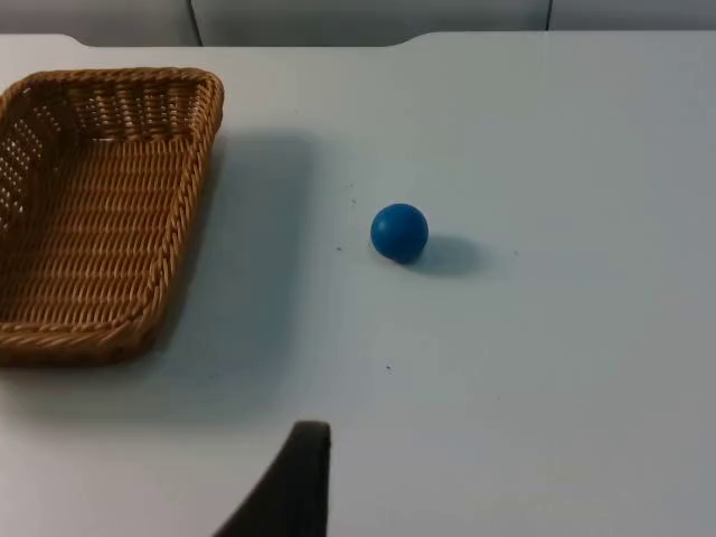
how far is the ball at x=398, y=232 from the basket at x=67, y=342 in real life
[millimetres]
~240 mm
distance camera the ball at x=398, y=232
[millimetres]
~505 mm
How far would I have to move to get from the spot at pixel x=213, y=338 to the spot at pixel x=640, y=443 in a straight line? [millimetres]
~296 mm
